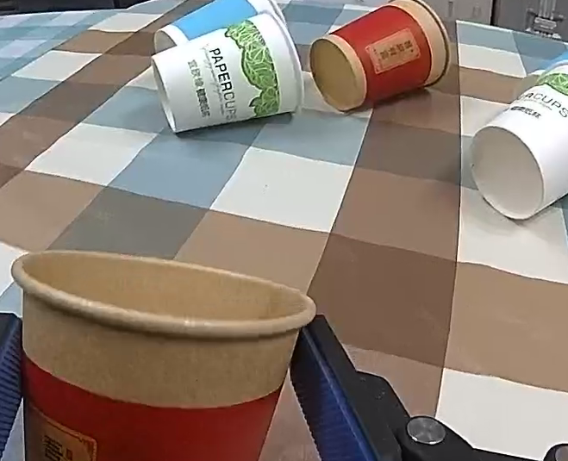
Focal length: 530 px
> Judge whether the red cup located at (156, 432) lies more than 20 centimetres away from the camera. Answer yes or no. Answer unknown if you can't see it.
no
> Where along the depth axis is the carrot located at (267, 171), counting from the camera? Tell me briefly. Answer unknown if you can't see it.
unknown
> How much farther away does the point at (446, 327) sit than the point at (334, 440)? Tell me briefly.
by 12.9 centimetres
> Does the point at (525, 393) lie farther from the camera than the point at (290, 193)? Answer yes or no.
no
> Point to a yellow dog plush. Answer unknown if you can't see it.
unknown
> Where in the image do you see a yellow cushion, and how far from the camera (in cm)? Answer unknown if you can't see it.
unknown
